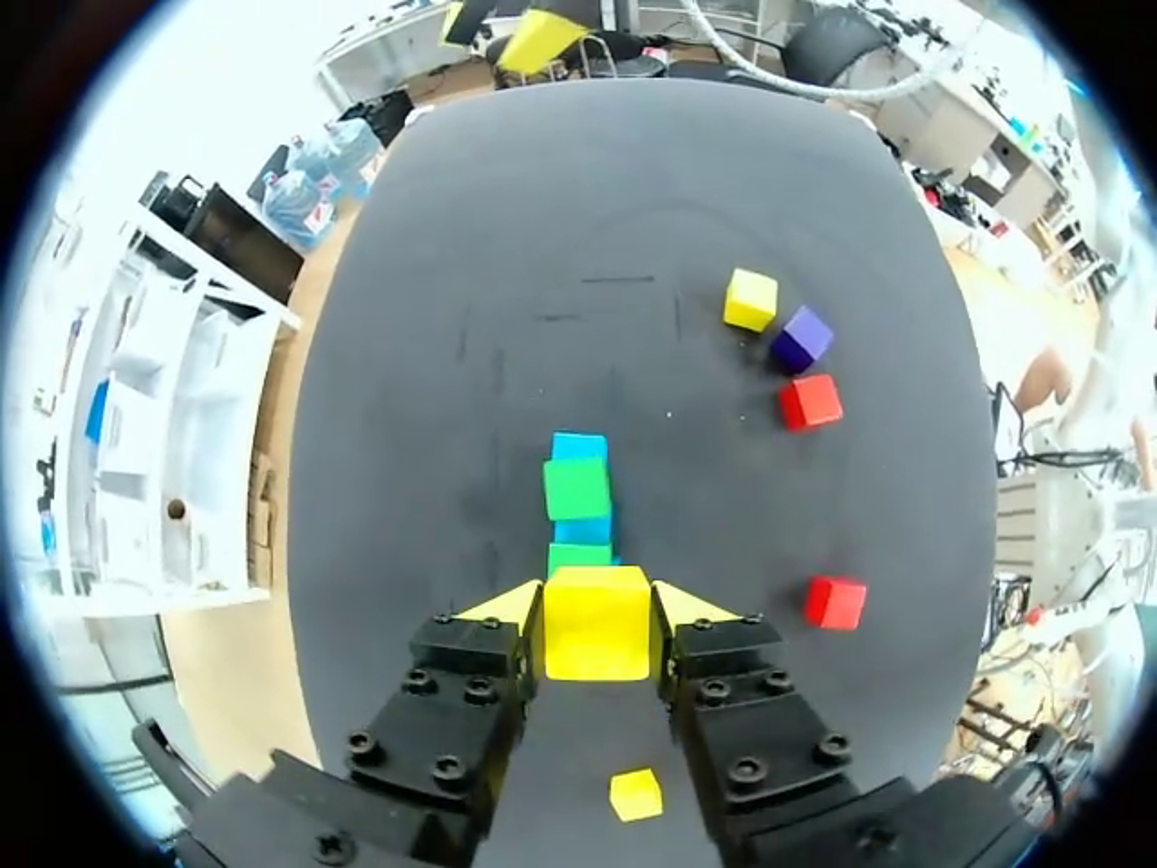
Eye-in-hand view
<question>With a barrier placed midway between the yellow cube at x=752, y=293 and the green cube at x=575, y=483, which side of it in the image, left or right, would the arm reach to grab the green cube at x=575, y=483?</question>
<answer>Left.</answer>
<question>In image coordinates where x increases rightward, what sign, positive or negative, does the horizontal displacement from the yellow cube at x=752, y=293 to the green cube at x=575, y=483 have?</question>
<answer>Negative.</answer>
